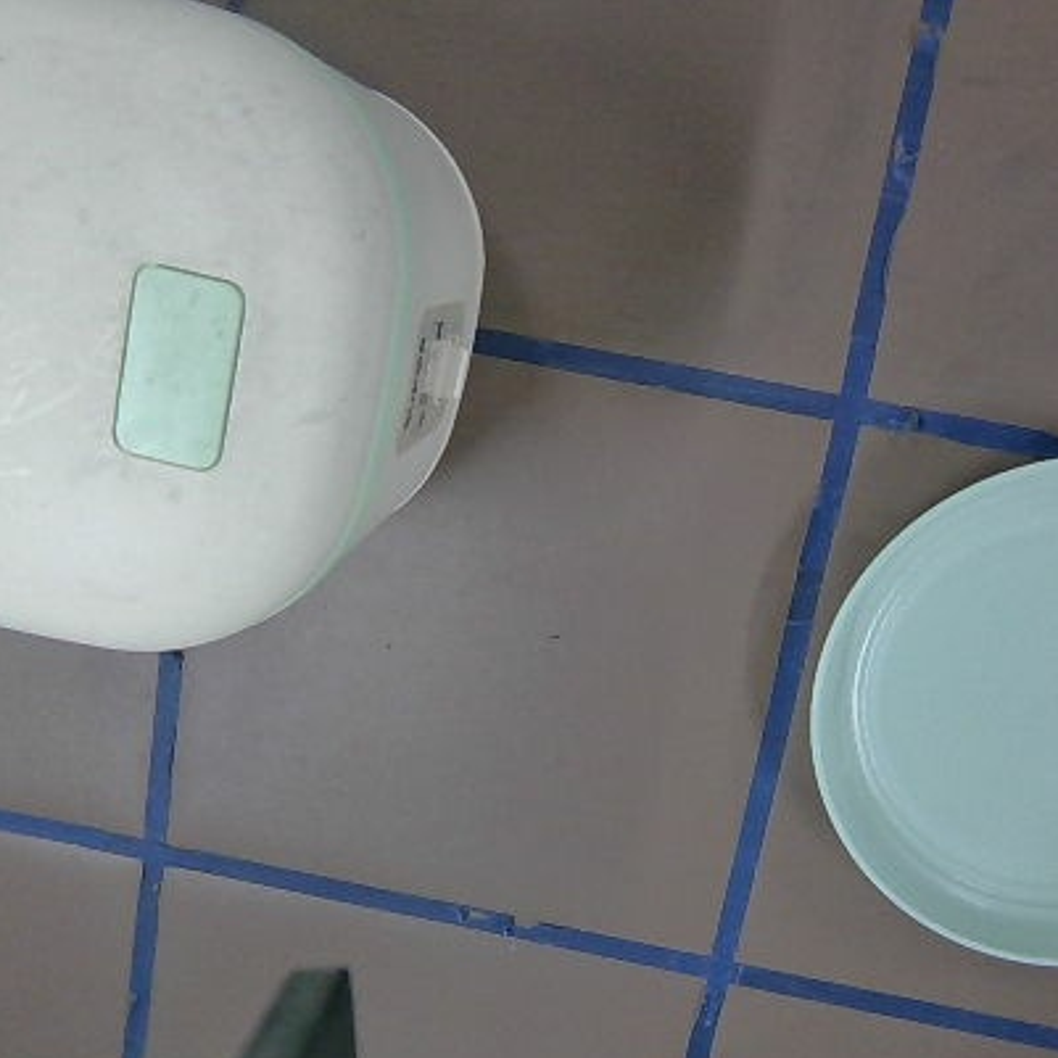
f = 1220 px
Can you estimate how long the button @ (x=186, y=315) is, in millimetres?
44 millimetres.
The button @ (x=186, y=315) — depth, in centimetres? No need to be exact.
28 centimetres.
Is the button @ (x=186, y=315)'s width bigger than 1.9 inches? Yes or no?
No.
